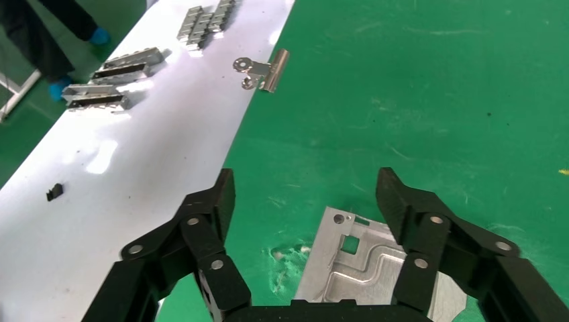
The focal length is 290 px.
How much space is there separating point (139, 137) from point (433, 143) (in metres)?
0.44

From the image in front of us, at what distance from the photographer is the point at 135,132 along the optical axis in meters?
0.49

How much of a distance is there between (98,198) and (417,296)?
467mm

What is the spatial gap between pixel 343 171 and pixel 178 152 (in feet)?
0.93

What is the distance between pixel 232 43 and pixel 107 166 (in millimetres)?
340

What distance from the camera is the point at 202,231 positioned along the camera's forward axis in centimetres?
10.8

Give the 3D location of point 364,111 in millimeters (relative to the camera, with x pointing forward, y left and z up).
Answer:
(306, -83, 56)

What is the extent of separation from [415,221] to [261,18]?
2.054 ft

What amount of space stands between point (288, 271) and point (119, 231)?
10.69 inches

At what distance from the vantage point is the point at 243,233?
0.26 metres

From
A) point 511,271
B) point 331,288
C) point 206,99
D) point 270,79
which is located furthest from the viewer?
point 206,99

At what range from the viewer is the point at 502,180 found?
0.24 meters

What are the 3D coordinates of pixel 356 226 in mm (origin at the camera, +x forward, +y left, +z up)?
(228, -56, -48)

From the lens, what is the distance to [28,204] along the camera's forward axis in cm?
45.2

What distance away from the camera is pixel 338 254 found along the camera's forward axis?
21.9 centimetres

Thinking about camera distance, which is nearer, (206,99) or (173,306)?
(173,306)

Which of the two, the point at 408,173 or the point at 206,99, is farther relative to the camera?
the point at 206,99

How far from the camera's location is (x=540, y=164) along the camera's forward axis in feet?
0.80

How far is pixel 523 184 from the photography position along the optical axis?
0.775 feet

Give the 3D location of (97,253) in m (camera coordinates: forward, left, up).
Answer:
(0.379, 0.245, -0.116)

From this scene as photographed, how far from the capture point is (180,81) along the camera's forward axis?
0.56 metres

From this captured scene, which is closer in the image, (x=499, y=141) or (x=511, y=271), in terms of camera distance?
(x=511, y=271)

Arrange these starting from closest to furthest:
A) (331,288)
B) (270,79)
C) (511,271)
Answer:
(511,271) → (331,288) → (270,79)
